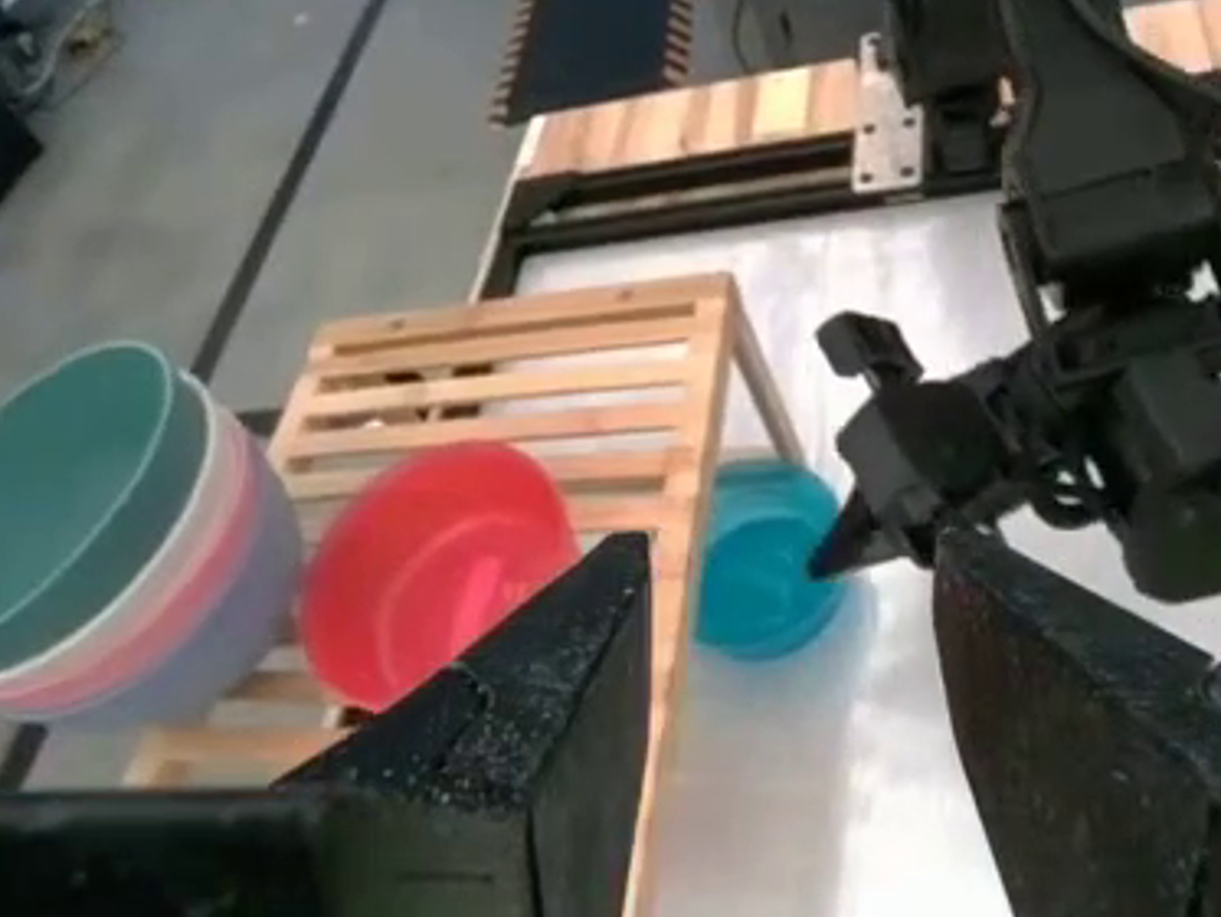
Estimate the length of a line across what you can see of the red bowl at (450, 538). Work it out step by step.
Real size: about 11.5 cm
Opposite edges: (308, 654), (538, 470)
Size in the image = sqrt((538 - 308)^2 + (654 - 470)^2) = 295 px
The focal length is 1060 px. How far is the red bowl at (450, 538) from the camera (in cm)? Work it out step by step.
Depth = focal length * real size / size in the image = 1060 * 11.5 / 295 = 41.3 cm
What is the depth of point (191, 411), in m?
0.42
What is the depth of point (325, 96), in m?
2.91
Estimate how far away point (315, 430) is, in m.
0.58
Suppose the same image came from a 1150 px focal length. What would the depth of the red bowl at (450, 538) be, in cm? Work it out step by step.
Depth = focal length * real size / size in the image = 1150 * 11.5 / 295 = 44.8 cm
